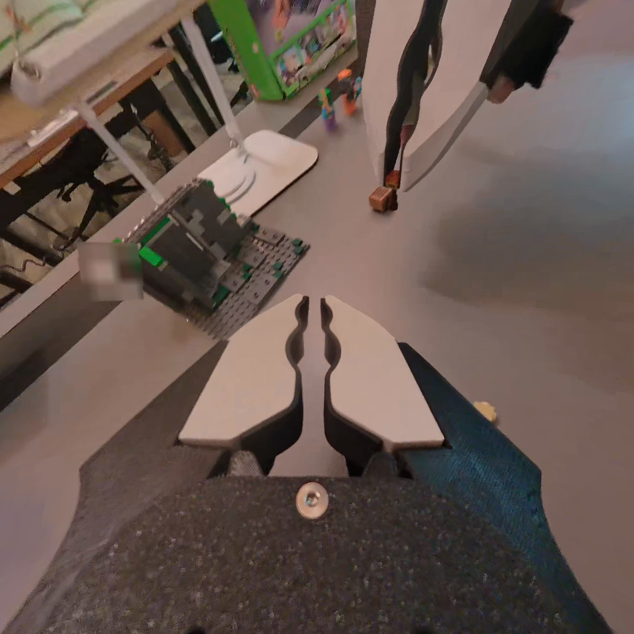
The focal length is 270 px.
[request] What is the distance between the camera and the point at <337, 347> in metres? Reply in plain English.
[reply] That's 0.094 m.
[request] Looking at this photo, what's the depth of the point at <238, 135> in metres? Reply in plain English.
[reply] 0.370 m from the camera.
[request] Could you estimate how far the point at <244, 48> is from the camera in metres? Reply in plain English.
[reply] Somewhere near 0.408 m.
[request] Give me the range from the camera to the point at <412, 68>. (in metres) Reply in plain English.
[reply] About 0.141 m.
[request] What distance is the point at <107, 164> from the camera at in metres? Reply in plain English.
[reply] That's 2.695 m.
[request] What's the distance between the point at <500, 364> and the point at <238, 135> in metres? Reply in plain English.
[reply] Roughly 0.413 m in a straight line.
